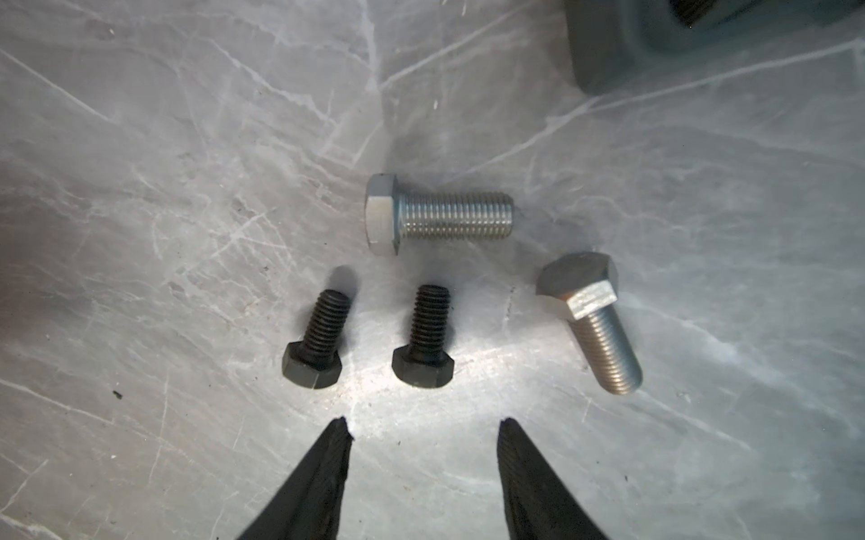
> Relative to the gripper's current aim, how far over and up or down is the silver screw seen at <466, 216>?
right 16 mm, up 54 mm
> Left or right: where is the matte black hex-head screw seen at <311, 358> relative to the jaws?
left
> Is the gripper going to be short of the matte black hex-head screw seen at <311, 358> even after moving 18 mm in the direction it points? Return a boolean.
true
> How far away along the pointing direction is the silver screw seen at <466, 216> from the gripper fingertips?
36 mm
